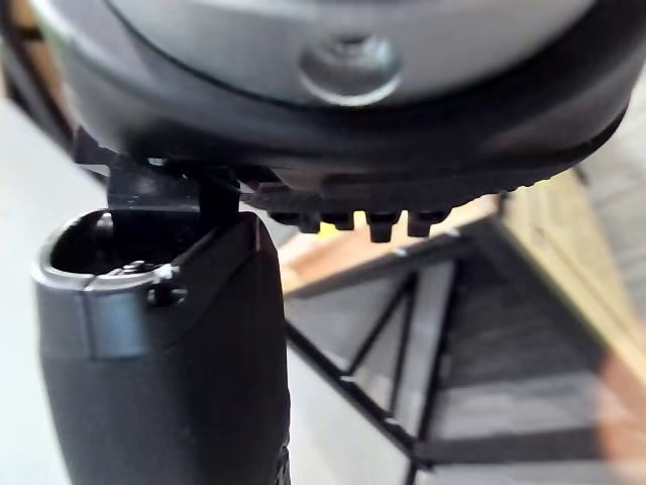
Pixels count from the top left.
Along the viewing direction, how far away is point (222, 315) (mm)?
63 mm.
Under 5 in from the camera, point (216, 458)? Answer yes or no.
Yes.
